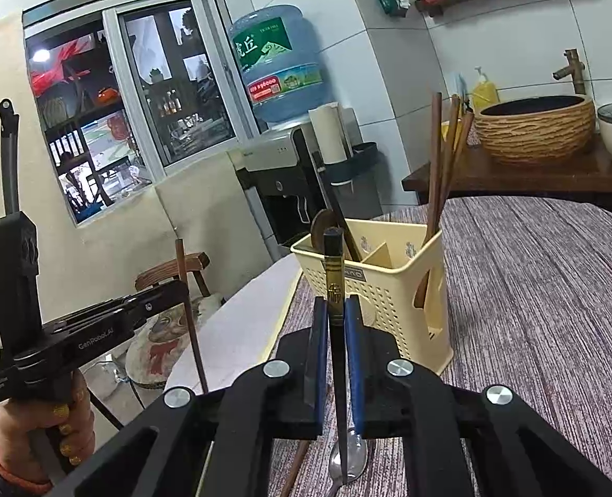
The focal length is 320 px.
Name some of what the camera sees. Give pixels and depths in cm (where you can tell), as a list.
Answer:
- glossy black chopstick (335, 298)
- steel spoon (353, 462): 24.2 cm
- purple woven tablecloth (570, 304): 28.2 cm

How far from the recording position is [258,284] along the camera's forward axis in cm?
63.6

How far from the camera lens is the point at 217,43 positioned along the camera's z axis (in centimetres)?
103.5

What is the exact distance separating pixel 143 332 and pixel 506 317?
2.966 feet

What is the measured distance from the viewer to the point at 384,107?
0.91 meters

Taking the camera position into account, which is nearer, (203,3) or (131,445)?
(131,445)

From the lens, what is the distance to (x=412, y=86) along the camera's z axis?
37.27 inches

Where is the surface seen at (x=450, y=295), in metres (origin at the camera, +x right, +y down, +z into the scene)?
(0.194, 0.067, 0.402)

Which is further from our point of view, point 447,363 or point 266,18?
point 266,18

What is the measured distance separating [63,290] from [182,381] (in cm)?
72.1

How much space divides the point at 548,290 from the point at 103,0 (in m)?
1.45

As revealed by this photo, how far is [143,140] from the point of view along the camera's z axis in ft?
3.11

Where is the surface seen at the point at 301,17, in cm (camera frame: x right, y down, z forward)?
(-3.3, -75.7, 86.6)

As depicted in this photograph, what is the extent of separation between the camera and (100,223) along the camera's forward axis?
885 millimetres

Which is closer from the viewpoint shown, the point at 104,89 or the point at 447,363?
the point at 447,363

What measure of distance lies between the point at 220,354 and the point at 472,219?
503 millimetres

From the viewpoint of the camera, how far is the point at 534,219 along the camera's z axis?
0.47 m

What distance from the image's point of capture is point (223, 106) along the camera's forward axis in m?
1.13
